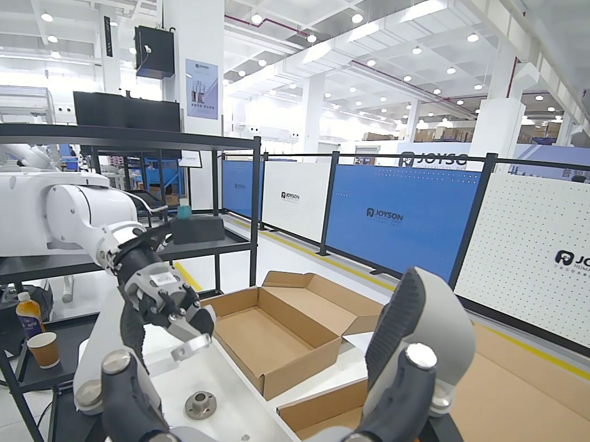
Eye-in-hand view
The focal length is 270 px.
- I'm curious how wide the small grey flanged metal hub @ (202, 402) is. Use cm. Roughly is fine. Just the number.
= 5
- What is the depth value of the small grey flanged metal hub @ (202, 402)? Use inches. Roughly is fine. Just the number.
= 17
